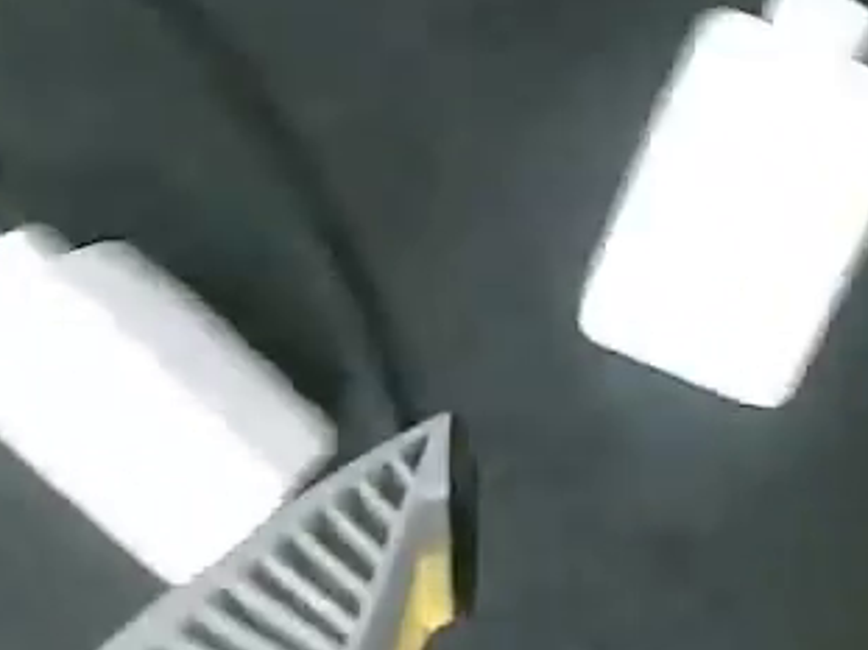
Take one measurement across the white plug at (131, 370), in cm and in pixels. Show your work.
Real span: about 3.3 cm
Endpoints: (39, 470), (197, 300)
Apparent span = sqrt((197 - 39)^2 + (470 - 300)^2) = 232 px
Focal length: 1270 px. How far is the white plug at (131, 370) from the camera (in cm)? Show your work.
Depth = focal length * real span / apparent span = 1270 * 3.3 / 232 = 18.1 cm
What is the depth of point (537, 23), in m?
0.18
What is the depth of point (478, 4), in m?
0.18
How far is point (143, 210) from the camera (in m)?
0.19
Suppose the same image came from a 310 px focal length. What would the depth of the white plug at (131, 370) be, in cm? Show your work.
Depth = focal length * real span / apparent span = 310 * 3.3 / 232 = 4.4 cm
